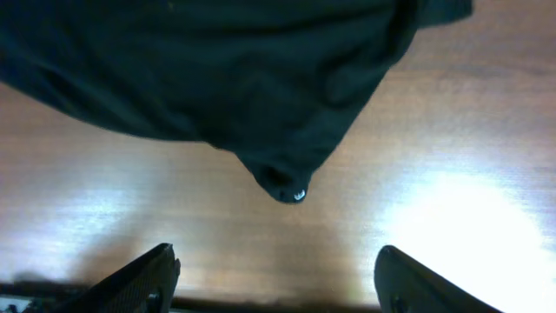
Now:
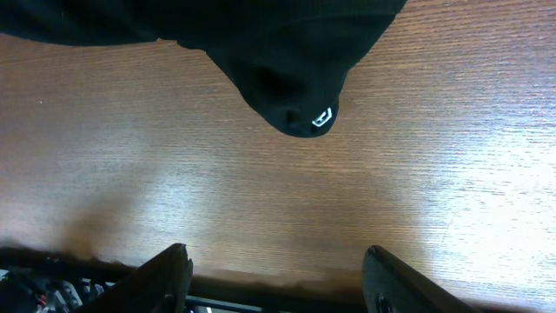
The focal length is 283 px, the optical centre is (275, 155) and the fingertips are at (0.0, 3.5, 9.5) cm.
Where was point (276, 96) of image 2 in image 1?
[277, 183]
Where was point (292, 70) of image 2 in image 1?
[282, 170]
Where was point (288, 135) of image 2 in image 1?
[278, 202]
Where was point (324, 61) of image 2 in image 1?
[300, 168]
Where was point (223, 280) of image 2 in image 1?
[222, 301]
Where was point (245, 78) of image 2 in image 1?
[258, 170]
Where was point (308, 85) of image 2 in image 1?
[294, 179]
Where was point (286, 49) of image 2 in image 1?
[280, 160]
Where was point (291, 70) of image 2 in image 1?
[282, 170]
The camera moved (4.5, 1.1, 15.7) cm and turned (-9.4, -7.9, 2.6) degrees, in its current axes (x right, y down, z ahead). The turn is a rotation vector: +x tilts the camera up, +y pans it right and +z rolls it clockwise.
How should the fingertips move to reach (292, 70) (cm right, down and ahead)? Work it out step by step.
Match in image 1: (282, 170)
Lens distortion: small
Corrected for the turn = (282, 170) rotated by (9.4, 7.9, -2.6) degrees = (321, 122)
Parallax in y = 122 - 70 = 52 px
Pixels from centre = 122 - 155 = -33 px
Depth = (focal length * move down - pixels from centre * move ahead) / parallax = (283 * 1.1 - (-33) * 15.7) / 52 = (311.3 - (-518.1)) / 52 = 829.4 / 52 = 15.9 cm
Right of the camera = (x - centre x) * depth / focal length = (292 - 275) * 15.9 / 283 = 1.0 cm
Down from the camera = (y - centre y) * depth / focal length = (70 - 155) * 15.9 / 283 = -4.8 cm
Offset = (right, down, depth) - fingertips = (1.0, -4.8, 15.9) - (0.0, 3.5, 9.5) = (1.0, -8.3, 6.4) cm
Between the fingers? no
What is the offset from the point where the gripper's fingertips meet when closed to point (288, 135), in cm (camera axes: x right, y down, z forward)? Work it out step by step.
Match in image 1: (278, 202)
Lens distortion: small
Corrected for the turn = (278, 202) rotated by (9.4, 7.9, -2.6) degrees = (318, 154)
Parallax in x = 318 - 288 = 30 px
Pixels from centre = 318 - 275 = 43 px
Depth = (focal length * move right - pixels from centre * move ahead) / parallax = (283 * 4.5 - 43 * 15.7) / 30 = (1273.5 - 675.1) / 30 = 598.4 / 30 = 19.9 cm
Right of the camera = (x - centre x) * depth / focal length = (288 - 275) * 19.9 / 283 = 0.9 cm
Down from the camera = (y - centre y) * depth / focal length = (135 - 155) * 19.9 / 283 = -1.4 cm
Offset = (right, down, depth) - fingertips = (0.9, -1.4, 19.9) - (0.0, 3.5, 9.5) = (0.9, -4.9, 10.4) cm
Between the fingers? no
